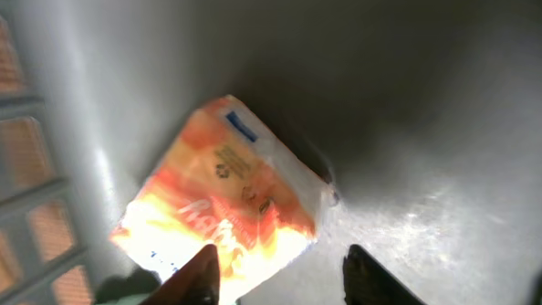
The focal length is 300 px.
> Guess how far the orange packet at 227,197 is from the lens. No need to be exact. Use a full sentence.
Seen from the camera, the orange packet at 227,197 lies at a depth of 9 cm.
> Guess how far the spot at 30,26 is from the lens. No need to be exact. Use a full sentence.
Seen from the camera, the spot at 30,26 lies at a depth of 11 cm.
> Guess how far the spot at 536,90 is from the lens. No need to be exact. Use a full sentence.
Seen from the camera, the spot at 536,90 lies at a depth of 8 cm.
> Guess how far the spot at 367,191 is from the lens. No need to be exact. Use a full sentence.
Seen from the camera, the spot at 367,191 lies at a depth of 11 cm.
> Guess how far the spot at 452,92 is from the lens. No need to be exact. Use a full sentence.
Seen from the camera, the spot at 452,92 lies at a depth of 9 cm.
